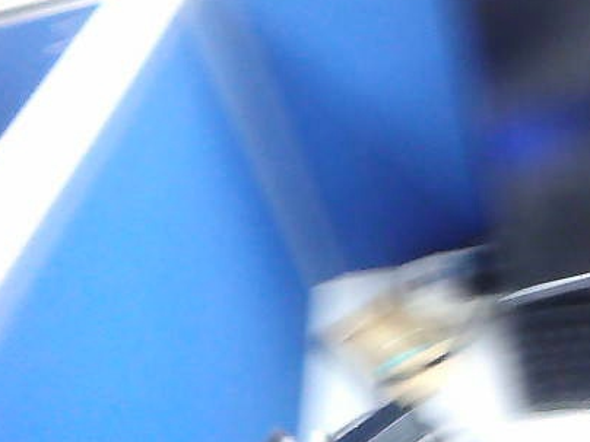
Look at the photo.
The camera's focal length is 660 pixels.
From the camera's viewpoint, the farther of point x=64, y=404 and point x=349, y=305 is point x=349, y=305.
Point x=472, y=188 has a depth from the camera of 0.789 m.
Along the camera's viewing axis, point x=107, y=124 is 0.433 m out.
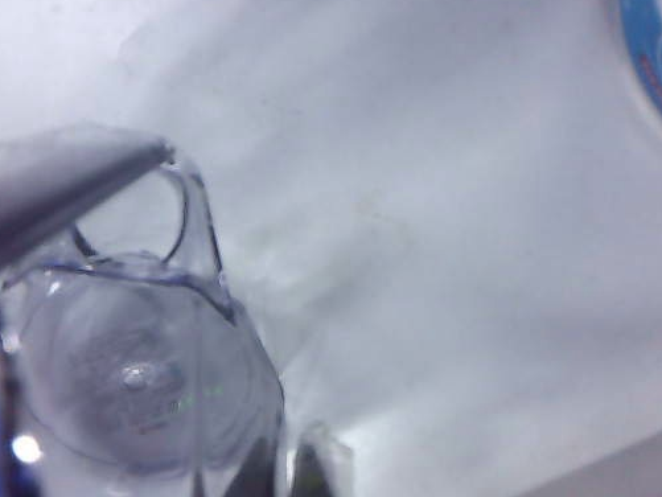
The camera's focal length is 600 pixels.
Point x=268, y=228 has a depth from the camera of 0.142 m.
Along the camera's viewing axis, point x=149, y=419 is 0.135 m out.
